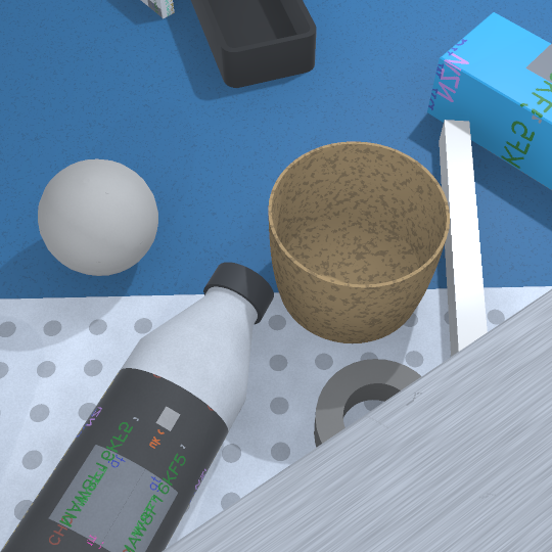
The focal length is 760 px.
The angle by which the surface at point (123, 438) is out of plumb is 87°.
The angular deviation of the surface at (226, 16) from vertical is 90°.
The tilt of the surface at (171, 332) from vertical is 59°.
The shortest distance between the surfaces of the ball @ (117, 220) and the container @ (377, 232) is 0.06 m.
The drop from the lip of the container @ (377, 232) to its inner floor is 0.05 m.
